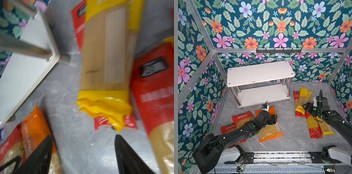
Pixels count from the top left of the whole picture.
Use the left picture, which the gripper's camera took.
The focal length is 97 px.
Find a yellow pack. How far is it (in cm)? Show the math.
Position in the image: (104, 60)
Opposite edges: (82, 61), (132, 66)
Size in pixels = √((132 - 82)² + (66 - 61)²) = 50 px
Real size ≈ 8.2 cm
Distance = focal length · real size / size in pixels = 97 · 8.2 / 50 = 15.9 cm
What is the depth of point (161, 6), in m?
0.17
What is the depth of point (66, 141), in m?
0.29
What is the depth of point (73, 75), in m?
0.28
